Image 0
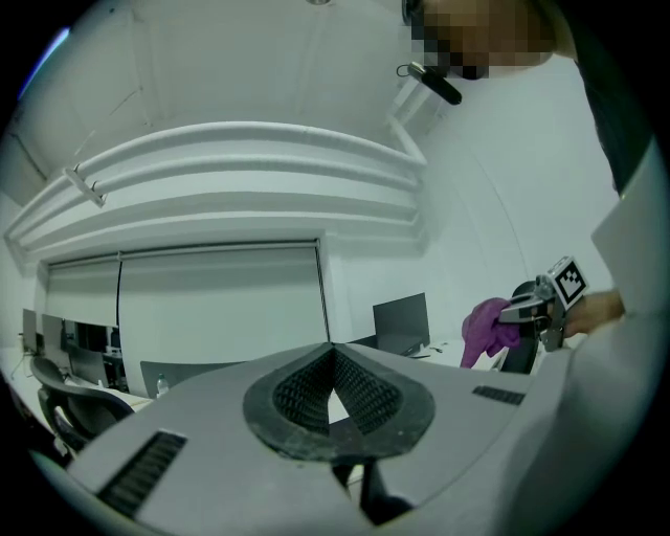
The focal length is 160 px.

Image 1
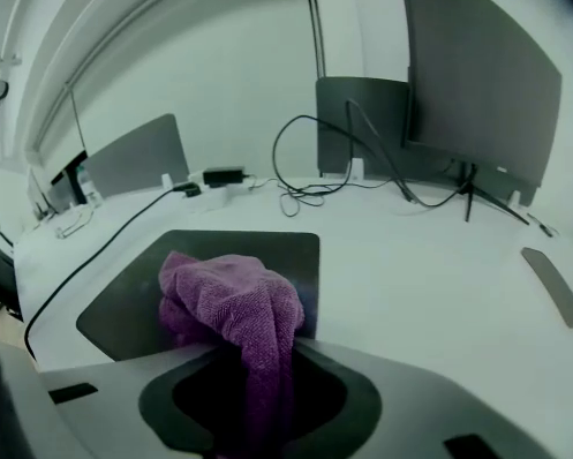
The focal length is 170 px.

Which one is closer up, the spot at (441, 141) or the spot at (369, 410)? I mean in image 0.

The spot at (369, 410) is closest.

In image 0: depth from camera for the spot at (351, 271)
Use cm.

115.6 cm, roughly.

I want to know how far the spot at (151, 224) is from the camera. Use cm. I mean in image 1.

About 30.9 cm from the camera.

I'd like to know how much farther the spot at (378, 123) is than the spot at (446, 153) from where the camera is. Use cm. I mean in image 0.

39.6 cm more distance.

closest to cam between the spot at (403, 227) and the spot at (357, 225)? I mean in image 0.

It's the spot at (357, 225).

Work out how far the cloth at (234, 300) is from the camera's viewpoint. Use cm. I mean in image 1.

Maybe 8.8 cm.

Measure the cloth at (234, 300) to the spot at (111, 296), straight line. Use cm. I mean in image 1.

Around 19.3 cm, point to point.

